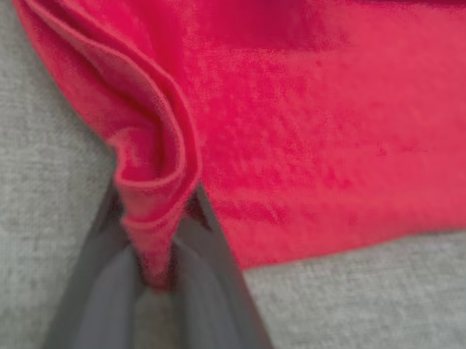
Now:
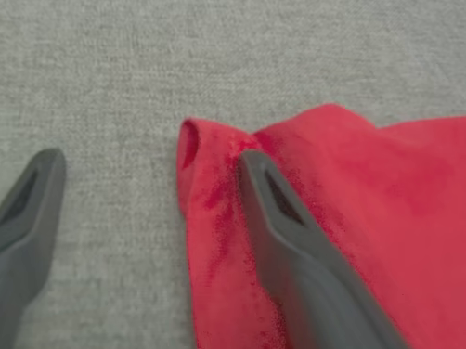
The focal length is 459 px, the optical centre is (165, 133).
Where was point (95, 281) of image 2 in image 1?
out of view
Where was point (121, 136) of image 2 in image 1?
out of view
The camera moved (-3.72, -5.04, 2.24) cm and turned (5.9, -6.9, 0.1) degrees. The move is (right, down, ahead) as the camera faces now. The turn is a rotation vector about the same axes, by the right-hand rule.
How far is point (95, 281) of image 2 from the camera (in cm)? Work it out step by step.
In image 1: out of view, so can't triangulate
Depth ≈ 9.0 cm
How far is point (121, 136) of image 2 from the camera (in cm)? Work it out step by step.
In image 1: out of view, so can't triangulate
Depth ≈ 11.3 cm
